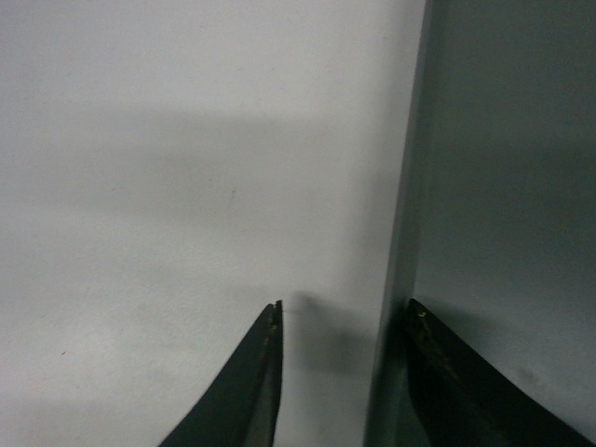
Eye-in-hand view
real distance pixel 315,47 to pixel 288,384 = 10.4 cm.
Euclidean pixel 514,250–pixel 113,423 = 12.7 cm.
pixel 342,367 depth value = 10.7 cm.
lens-to-pixel 514,250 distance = 10.1 cm.
pixel 315,47 depth (from camera) = 12.0 cm.
pixel 320,219 camera range = 10.7 cm.
pixel 113,423 observed depth = 11.4 cm.
distance pixel 320,219 to pixel 109,372 = 8.1 cm.
